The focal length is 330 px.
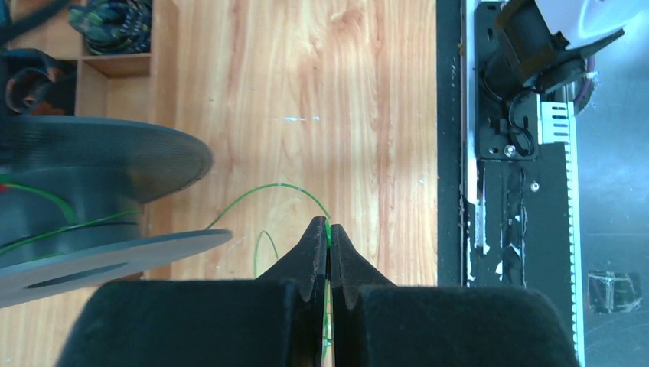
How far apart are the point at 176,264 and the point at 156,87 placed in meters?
0.208

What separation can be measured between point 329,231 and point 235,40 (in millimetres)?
379

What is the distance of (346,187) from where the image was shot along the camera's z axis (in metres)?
0.397

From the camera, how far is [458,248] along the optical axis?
1.284 ft

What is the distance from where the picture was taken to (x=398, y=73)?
41.0 cm

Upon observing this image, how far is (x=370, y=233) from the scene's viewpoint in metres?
0.390

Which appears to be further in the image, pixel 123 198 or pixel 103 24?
pixel 103 24

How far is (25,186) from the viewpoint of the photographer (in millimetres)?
180

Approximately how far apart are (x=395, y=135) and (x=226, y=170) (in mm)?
210

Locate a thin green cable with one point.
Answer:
[279,184]

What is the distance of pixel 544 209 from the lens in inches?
15.09

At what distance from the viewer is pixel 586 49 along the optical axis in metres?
0.264

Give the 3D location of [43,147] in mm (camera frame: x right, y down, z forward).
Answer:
(-143, -20, 163)

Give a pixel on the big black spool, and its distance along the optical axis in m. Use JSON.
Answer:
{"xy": [99, 157], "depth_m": 0.191}

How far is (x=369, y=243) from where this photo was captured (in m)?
0.389

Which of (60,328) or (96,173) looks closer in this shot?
(96,173)

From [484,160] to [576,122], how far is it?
122 mm

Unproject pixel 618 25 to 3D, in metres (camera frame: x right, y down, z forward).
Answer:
(0.210, -0.118, 0.238)

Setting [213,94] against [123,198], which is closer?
[123,198]
